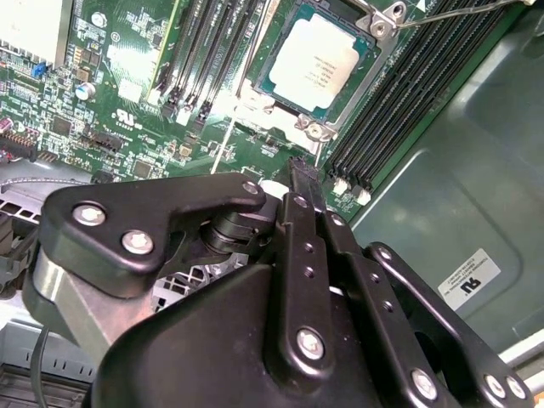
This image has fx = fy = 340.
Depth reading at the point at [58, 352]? Roughly 23.8 centimeters.
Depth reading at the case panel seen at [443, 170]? Roughly 20.3 centimeters.
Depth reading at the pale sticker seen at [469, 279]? Roughly 15.7 centimeters.
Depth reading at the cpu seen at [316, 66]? Roughly 19.7 centimeters.
